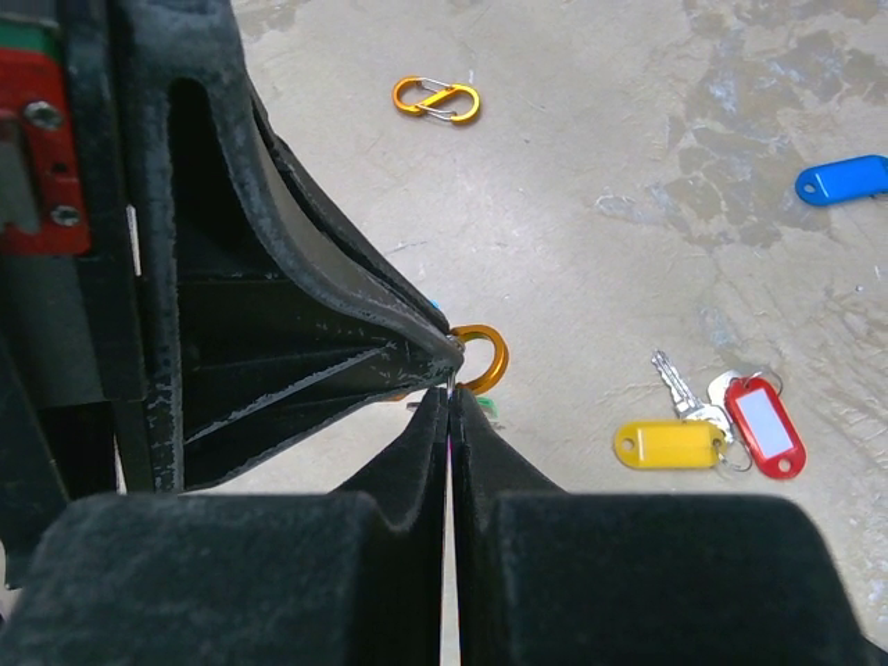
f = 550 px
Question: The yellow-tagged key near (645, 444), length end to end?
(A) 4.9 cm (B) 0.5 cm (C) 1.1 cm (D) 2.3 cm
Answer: (A)

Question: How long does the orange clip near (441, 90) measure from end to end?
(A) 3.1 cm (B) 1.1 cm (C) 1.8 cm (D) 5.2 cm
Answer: (D)

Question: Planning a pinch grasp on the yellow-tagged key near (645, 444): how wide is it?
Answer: 2.2 cm

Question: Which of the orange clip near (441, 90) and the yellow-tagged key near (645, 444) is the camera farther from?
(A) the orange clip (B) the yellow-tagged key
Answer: (A)

